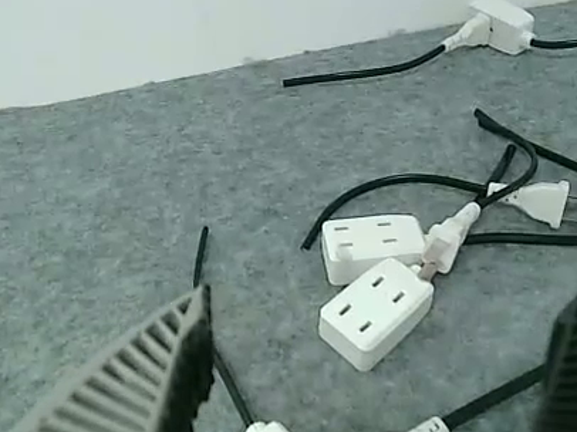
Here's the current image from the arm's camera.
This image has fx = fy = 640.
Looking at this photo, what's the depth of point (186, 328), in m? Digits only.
0.109
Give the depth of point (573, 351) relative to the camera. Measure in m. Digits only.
0.100
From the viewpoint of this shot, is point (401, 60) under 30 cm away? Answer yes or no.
no
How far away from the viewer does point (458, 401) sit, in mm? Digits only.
269
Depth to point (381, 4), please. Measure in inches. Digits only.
19.5
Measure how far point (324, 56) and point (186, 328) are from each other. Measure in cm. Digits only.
40.8
